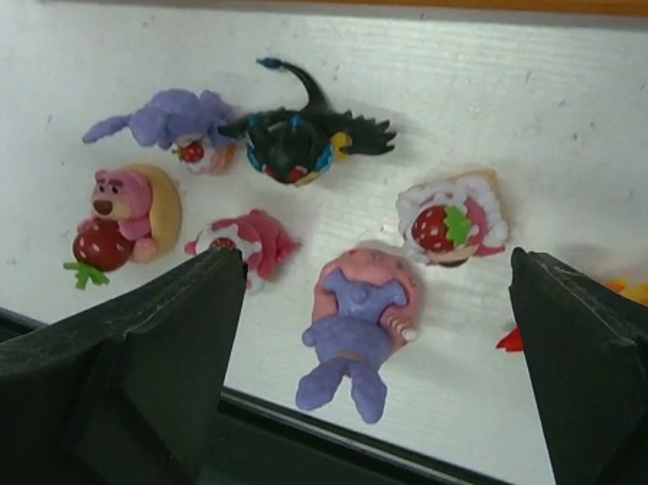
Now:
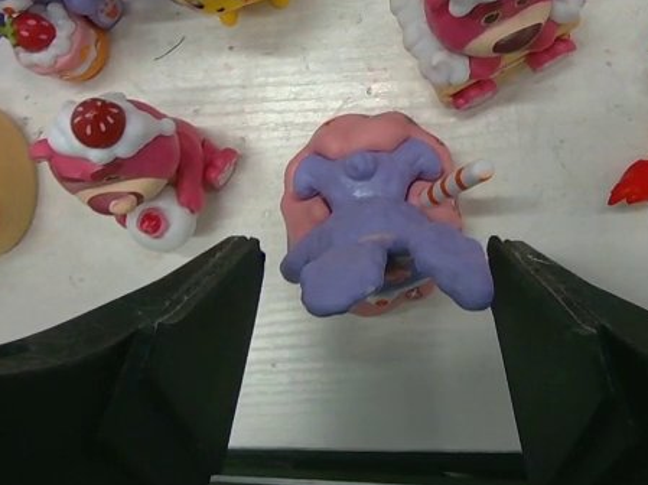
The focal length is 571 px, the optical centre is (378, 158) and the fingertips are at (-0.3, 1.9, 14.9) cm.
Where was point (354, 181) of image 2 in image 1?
[353, 302]
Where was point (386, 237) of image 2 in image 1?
[350, 357]
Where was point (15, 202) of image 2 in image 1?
[167, 236]
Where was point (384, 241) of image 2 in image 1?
[347, 362]
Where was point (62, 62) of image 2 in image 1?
[204, 170]
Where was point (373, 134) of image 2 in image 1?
[371, 274]
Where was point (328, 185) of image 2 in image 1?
[340, 294]
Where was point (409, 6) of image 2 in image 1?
[405, 212]
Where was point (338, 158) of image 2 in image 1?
[350, 281]
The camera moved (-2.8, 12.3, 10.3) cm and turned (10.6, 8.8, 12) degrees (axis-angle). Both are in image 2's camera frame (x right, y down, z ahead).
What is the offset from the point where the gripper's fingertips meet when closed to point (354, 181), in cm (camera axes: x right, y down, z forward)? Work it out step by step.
In image 1: (353, 302)
Lens distortion: small
With the camera's turn undone = (353, 302) rotated by (-10.6, -8.8, -12) degrees = (305, 436)
Disparity in y = 436 − 181 = 255 px
Pixels from centre = 436 − 158 = 278 px
Depth = (focal length × move down − pixels from centre × move ahead) ÷ disparity = (571 × 12.3 − 278 × 10.3) ÷ 255 = (7023.3 − 2863.4) ÷ 255 = 4159.9 ÷ 255 = 16.3 cm
Right of the camera = (x − centre x) × depth ÷ focal length = (354 − 378) × 16.3 ÷ 571 = -0.7 cm
Down from the camera = (y − centre y) × depth ÷ focal length = (181 − 158) × 16.3 ÷ 571 = 0.7 cm
From the fingertips = (right, down, depth) − fingertips = (-0.7, 0.7, 16.3) − (-0.3, 1.9, 14.9) = (-0.4, -1.2, 1.4) cm
Between the fingers? no
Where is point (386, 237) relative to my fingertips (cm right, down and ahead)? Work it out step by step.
In image 1: (350, 357)
Lens distortion: small
With the camera's turn undone = (350, 357) rotated by (-10.6, -8.8, -12) degrees = (313, 500)
Disparity in y = 500 − 237 = 263 px
Pixels from centre = 500 − 158 = 342 px
Depth = (focal length × move down − pixels from centre × move ahead) ÷ disparity = (571 × 12.3 − 342 × 10.3) ÷ 263 = (7023.3 − 3522.6) ÷ 263 = 3500.7 ÷ 263 = 13.3 cm
Right of the camera = (x − centre x) × depth ÷ focal length = (386 − 378) × 13.3 ÷ 571 = 0.2 cm
Down from the camera = (y − centre y) × depth ÷ focal length = (237 − 158) × 13.3 ÷ 571 = 1.8 cm
From the fingertips = (right, down, depth) − fingertips = (0.2, 1.8, 13.3) − (-0.3, 1.9, 14.9) = (0.5, -0.1, -1.6) cm
Between the fingers? maybe
